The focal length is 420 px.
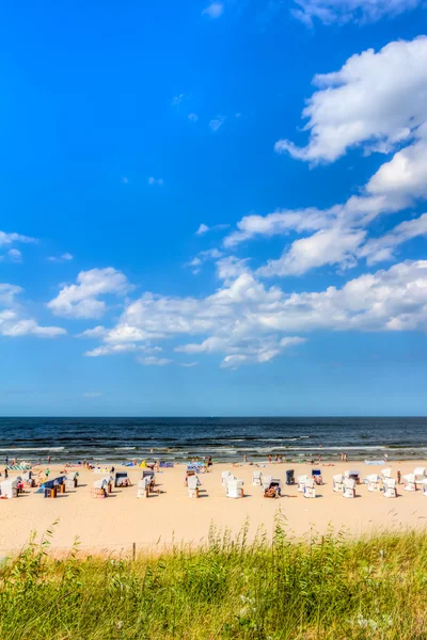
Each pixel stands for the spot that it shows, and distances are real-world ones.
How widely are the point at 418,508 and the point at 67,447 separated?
43941 mm

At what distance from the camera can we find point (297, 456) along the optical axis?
44906 mm

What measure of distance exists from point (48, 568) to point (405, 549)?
19.5 ft

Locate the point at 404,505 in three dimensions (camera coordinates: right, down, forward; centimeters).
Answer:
(901, 876, 1975)

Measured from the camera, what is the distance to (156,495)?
74.6 feet

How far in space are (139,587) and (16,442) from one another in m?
64.2

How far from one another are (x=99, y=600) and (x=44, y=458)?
41042mm

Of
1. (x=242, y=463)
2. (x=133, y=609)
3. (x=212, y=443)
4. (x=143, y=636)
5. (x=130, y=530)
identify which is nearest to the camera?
(x=143, y=636)

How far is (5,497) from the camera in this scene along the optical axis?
71.0 ft

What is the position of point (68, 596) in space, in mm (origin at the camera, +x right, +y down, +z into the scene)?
(-1620, 3102, 4676)

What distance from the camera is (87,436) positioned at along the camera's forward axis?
69.9 meters

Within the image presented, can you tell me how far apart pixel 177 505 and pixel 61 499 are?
629 cm

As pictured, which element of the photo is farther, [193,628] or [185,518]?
[185,518]

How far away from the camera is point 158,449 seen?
169ft

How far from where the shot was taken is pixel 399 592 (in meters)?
4.91

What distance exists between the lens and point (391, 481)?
21.8 meters

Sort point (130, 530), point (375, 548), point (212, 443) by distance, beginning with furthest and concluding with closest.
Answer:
point (212, 443) > point (130, 530) > point (375, 548)

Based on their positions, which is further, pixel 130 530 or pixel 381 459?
pixel 381 459

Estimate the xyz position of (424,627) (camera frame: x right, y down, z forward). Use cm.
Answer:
(200, 292, 395)

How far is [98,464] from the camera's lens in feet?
121

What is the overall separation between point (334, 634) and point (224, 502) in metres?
17.3

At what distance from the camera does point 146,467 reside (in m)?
33.9

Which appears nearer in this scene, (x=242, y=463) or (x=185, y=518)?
(x=185, y=518)
